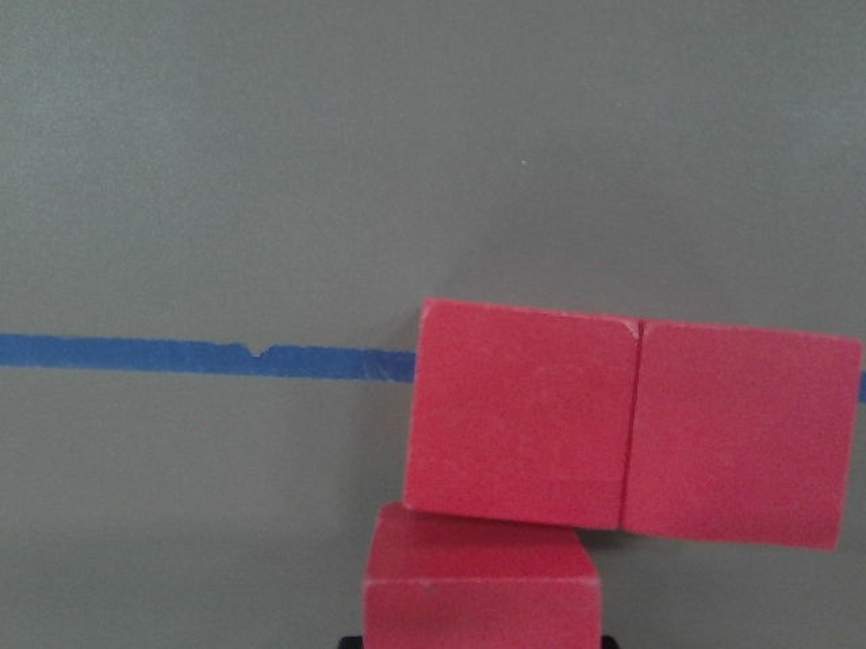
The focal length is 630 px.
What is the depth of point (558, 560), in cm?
14.1
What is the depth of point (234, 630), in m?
0.197
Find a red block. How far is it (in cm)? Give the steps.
Pixel: (449, 582)
Endpoints: (366, 575), (597, 575)
Span in pixels = 597 − 366 = 231 px
True span ≈ 5.0 cm
Depth = focal length × true span / span in pixels = 630 × 5.0 / 231 = 13.6 cm
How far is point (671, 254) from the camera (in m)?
0.194
